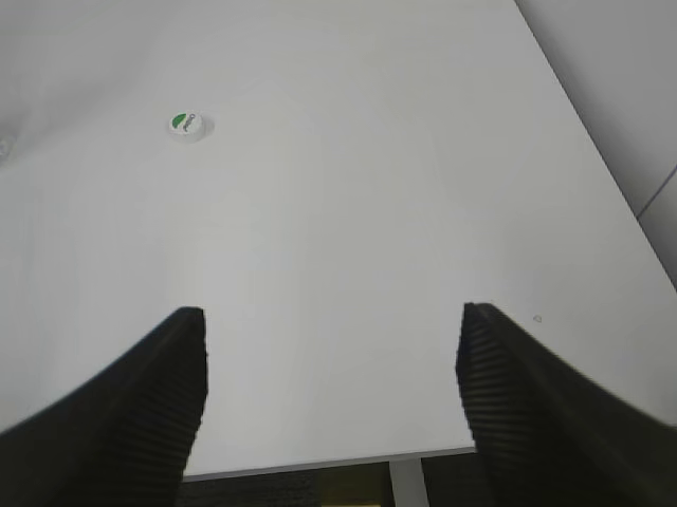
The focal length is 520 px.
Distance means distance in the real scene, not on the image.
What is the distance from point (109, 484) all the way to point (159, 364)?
0.074 ft

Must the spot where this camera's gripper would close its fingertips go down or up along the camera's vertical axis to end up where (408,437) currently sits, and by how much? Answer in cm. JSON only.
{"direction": "down", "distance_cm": 9.1}

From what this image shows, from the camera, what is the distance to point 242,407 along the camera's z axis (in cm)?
30.6

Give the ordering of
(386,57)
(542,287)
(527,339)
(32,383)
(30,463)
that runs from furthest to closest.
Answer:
(386,57) > (542,287) > (32,383) > (527,339) > (30,463)

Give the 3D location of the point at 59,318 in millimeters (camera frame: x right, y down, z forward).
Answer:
(-180, 54, 335)

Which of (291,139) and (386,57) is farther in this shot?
(386,57)

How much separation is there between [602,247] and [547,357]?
1.058 feet

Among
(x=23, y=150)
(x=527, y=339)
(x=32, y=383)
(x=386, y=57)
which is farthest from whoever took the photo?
(x=386, y=57)

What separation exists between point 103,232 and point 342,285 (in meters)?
0.177

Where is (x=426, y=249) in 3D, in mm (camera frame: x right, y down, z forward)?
(62, 11, 375)

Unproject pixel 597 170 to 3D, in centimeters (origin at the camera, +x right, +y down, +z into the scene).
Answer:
(20.7, -5.1, 42.2)

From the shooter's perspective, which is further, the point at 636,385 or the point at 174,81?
the point at 174,81

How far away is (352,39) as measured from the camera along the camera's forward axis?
508 millimetres

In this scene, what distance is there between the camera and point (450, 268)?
36.6 cm

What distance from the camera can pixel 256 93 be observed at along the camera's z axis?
0.462m

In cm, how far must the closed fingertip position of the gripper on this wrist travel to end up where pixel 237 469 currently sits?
20.3

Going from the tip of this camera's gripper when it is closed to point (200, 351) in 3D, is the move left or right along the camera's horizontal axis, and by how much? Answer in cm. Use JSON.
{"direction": "left", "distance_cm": 2.9}

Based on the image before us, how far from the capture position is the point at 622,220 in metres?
0.392

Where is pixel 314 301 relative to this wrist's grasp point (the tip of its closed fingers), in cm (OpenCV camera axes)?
(-1.7, 2.0, 22.7)

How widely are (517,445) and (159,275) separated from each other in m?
0.308

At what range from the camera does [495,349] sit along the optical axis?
98 mm

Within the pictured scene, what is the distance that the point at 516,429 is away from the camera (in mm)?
90

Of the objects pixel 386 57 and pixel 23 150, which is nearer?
pixel 23 150

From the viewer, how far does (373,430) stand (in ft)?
0.984

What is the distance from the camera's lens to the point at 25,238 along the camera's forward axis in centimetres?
36.8

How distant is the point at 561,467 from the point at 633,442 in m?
0.010

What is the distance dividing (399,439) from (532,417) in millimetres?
231
